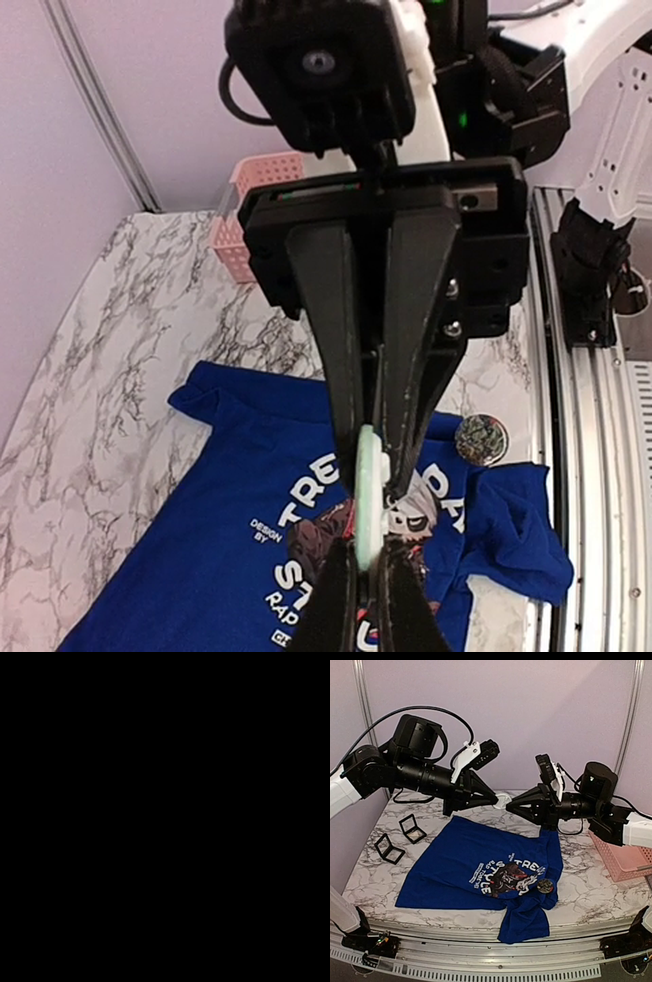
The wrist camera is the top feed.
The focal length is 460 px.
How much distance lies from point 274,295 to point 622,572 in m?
0.443

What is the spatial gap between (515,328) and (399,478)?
47.2 centimetres

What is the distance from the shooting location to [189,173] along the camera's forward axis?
2.702 ft

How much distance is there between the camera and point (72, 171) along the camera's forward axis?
2.248ft

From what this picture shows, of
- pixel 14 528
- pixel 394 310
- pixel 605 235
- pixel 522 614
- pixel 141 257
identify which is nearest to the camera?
pixel 394 310

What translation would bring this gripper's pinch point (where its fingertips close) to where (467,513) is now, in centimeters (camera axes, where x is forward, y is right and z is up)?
(26.8, 11.0, -10.9)

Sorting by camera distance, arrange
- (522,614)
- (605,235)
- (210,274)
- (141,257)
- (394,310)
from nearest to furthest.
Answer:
(394,310) → (522,614) → (605,235) → (210,274) → (141,257)

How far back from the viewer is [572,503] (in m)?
0.410

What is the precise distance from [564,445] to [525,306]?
0.185 metres

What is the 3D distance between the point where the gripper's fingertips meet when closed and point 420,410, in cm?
5.3

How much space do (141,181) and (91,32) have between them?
0.314 metres

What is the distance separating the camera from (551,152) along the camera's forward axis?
22.8cm

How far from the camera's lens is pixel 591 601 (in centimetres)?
34.6

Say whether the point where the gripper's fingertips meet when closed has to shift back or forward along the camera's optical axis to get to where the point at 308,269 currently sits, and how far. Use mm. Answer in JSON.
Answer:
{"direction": "forward", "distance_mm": 42}

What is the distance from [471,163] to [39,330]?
2.362 ft

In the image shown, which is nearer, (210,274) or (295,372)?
(295,372)

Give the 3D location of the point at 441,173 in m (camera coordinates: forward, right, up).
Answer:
(0.143, 0.037, 0.050)

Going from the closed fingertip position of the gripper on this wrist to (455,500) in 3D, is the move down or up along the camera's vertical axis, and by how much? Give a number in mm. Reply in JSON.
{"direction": "down", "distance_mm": 91}

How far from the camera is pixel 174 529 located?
0.460 meters

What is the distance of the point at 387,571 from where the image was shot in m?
0.077

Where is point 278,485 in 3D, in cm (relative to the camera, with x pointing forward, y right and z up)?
(46.3, -5.2, -16.6)

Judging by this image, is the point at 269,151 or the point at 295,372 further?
the point at 269,151

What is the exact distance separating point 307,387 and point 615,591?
40.4cm

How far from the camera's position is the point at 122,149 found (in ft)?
2.548

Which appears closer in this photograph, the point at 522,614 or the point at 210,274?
the point at 522,614

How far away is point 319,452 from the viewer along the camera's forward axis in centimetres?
46.5

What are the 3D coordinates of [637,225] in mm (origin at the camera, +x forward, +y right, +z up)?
(606, 491, 159)
